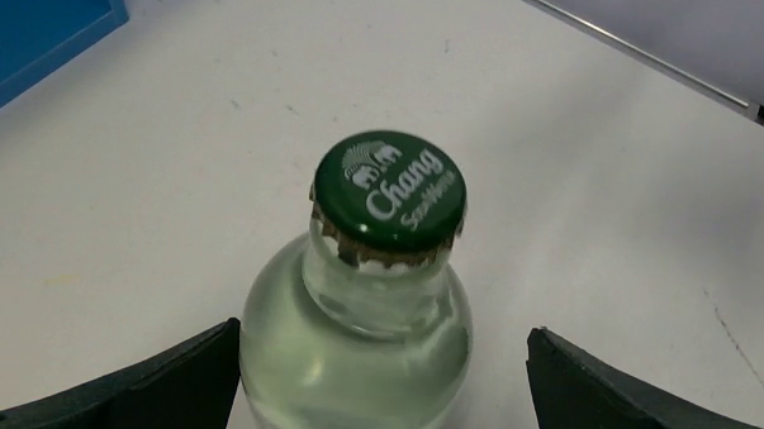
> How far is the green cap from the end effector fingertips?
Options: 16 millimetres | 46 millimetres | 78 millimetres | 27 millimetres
78 millimetres
